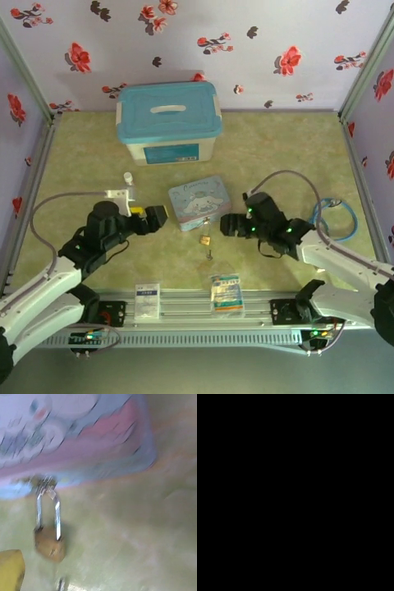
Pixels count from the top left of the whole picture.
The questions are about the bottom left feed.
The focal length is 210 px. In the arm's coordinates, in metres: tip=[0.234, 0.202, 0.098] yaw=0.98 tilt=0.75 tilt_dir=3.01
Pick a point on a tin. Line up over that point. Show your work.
Tin: pixel (43, 414)
Spot straight below the gripper: (155, 540)
Error right in the image ≈ -0.051 m
Error up in the image ≈ 0.085 m
Image right, in the arm's axes = (cos(yaw), sin(yaw)) = (cos(0.98), sin(0.98)) = (0.557, 0.830)
Image up, in the arm's axes = (-sin(yaw), cos(yaw)) = (-0.830, 0.557)
Move = error right · image right + error up · image up = -0.051 · (0.557, 0.830) + 0.085 · (-0.830, 0.557) = (-0.099, 0.005) m
New position = tip + move = (0.234, 0.202) + (-0.099, 0.005) = (0.135, 0.207) m
Length of the move = √((-0.099)² + 0.005²) = 0.099 m
Lined up before moving (within 0.02 m)? 0.099 ≥ 0.02, so no
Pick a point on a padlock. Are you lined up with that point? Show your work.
Padlock: pixel (49, 541)
Spot straight below the gripper: (155, 540)
Error right in the image ≈ -0.087 m
Error up in the image ≈ 0.000 m
Image right, in the arm's axes = (cos(yaw), sin(yaw)) = (cos(0.98), sin(0.98)) = (0.557, 0.830)
Image up, in the arm's axes = (-sin(yaw), cos(yaw)) = (-0.830, 0.557)
Move = error right · image right + error up · image up = -0.087 · (0.557, 0.830) + 0.000 · (-0.830, 0.557) = (-0.048, -0.072) m
New position = tip + move = (0.234, 0.202) + (-0.048, -0.072) = (0.186, 0.130) m
Length of the move = √((-0.048)² + (-0.072)²) = 0.087 m
Lined up (within 0.02 m)? 0.087 ≥ 0.02, so no
